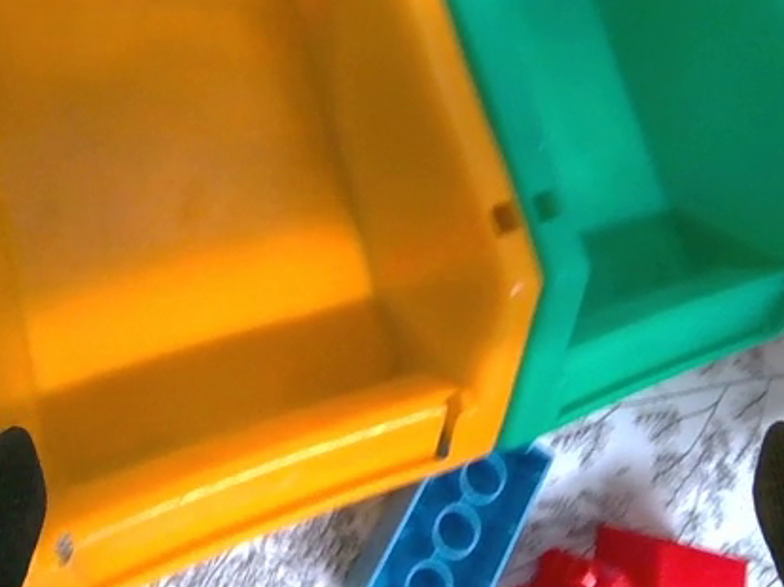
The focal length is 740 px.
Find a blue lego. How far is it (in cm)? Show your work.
Position in the image: (425, 572)
Edge pixels: (387, 505), (504, 559)
Size in pixels = sqrt((504 - 387)^2 + (559 - 505)^2) = 129 px
True size ≈ 3.5 cm
Depth = focal length * true size / size in pixels = 740 * 3.5 / 129 = 20.1 cm
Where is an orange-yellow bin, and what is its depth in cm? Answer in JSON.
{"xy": [211, 245], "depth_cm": 21.8}
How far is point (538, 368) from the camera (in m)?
0.19
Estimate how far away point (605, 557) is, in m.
0.23
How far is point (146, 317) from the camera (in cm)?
20.7
